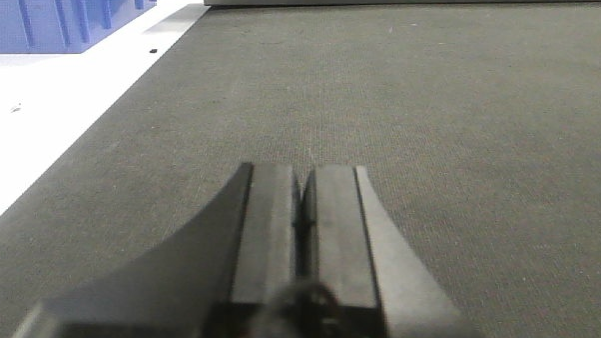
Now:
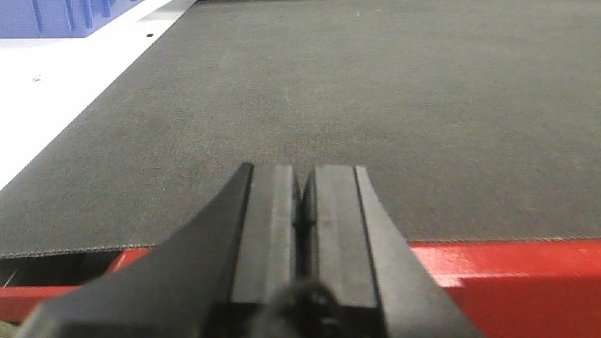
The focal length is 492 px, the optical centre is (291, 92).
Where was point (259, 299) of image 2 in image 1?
on the gripper
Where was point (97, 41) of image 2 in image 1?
[94, 57]
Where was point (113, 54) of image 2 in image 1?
[109, 75]
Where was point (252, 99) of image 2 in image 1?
[265, 151]
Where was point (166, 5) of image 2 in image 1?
[175, 14]
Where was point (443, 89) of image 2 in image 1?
[512, 140]
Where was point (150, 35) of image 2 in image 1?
[153, 51]
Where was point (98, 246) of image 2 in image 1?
out of view
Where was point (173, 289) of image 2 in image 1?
on the gripper
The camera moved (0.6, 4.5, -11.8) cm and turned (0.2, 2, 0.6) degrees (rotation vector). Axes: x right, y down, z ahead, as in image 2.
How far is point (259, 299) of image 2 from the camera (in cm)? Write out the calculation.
Match in image 1: it moves with the camera, so can't triangulate
Depth ≈ 7.3 cm
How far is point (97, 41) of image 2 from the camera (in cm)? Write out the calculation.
Match in image 1: (94, 57)
Lens distortion: small
With the camera's turn undone = (94, 57) rotated by (-0.2, -2, -0.6) degrees = (73, 60)
Parallax in x = 73 - 97 = -24 px
Pixels from centre = 73 - 291 = -218 px
Depth = (focal length × move right - pixels from centre × move ahead) / parallax = (492 × 0.6 - (-218) × (-11.8)) / (-24) = (295.2 - 2572.4) / (-24) = -2277.2 / (-24) = 94.9 cm
